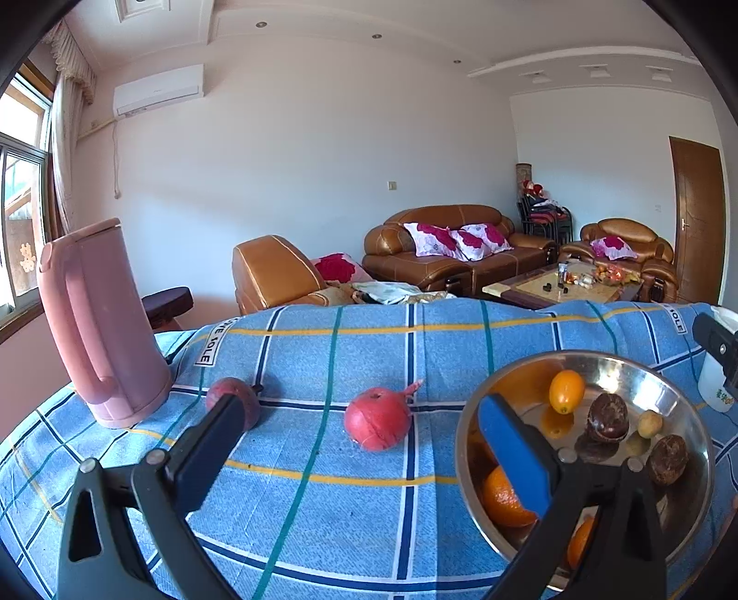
Question: quick check: the point at (x=335, y=108) or the small orange fruit at (x=565, y=391) closer to cam?
Answer: The small orange fruit at (x=565, y=391) is nearer the lens.

Question: distance camera the steel bowl at (x=598, y=358)
Round it.
Answer: The camera is 0.2 m from the steel bowl at (x=598, y=358).

Question: Camera distance of the point at (x=228, y=236)? Round it.
Answer: Depth: 2.1 m.

Question: how far away is the small orange fruit at (x=565, y=391) from the point at (x=228, y=236)
Round it.
Answer: Close to 2.4 m.

